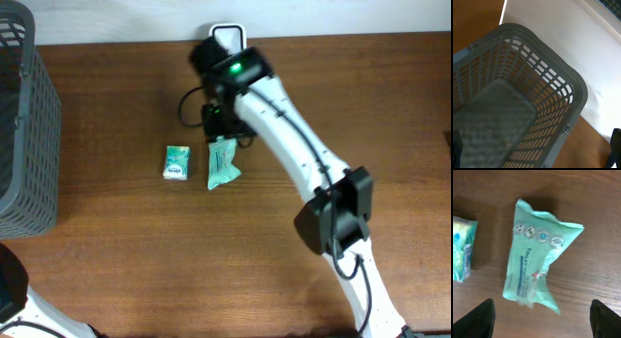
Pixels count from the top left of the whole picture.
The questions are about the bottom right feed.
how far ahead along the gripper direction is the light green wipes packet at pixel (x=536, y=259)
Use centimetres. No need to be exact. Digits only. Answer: 8
